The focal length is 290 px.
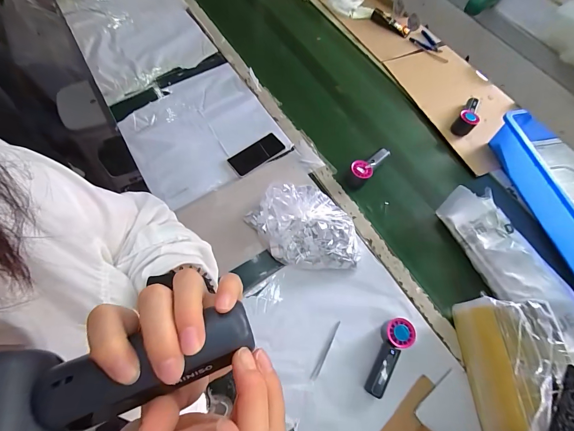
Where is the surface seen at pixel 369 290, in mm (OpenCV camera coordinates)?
(189, 173, 670)

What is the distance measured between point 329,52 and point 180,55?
573mm

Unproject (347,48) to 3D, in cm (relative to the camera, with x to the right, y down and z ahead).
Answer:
(23.4, -64.5, 112.0)

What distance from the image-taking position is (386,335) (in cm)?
63.5

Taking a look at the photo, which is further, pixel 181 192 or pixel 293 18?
pixel 293 18

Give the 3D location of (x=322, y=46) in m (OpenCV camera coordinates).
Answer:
(0.142, -0.682, 1.171)

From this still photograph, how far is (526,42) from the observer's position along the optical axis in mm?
319

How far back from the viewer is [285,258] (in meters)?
0.681

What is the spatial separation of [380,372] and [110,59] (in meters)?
1.182

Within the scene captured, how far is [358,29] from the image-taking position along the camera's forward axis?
108.3cm

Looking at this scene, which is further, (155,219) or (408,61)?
(408,61)

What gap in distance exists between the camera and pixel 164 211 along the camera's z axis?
35.5cm

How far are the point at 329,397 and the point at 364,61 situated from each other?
3.688ft

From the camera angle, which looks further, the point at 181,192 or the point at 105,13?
the point at 105,13

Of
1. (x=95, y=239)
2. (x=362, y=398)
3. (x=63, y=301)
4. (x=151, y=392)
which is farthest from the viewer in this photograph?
(x=362, y=398)

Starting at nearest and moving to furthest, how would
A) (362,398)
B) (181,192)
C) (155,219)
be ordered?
(155,219) < (362,398) < (181,192)

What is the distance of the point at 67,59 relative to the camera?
1312 millimetres

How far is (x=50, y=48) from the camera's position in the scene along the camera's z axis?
4.221 ft

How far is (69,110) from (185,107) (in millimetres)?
680

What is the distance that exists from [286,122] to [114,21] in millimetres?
723

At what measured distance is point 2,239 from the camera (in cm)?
17.6

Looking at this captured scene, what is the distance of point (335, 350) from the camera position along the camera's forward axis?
63.7cm

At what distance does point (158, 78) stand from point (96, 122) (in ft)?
1.549
